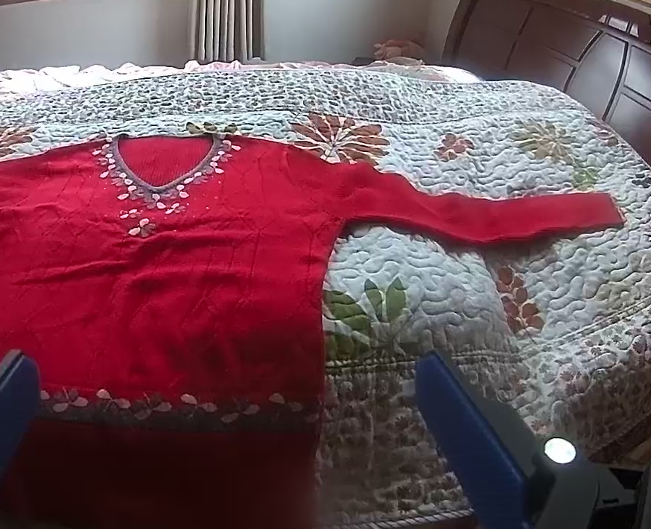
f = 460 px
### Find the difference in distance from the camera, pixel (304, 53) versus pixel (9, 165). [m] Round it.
1.67 meters

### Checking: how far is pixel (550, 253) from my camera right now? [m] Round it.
0.58 meters

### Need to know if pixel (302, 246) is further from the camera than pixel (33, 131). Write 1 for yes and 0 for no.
0

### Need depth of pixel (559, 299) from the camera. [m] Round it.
0.53 meters

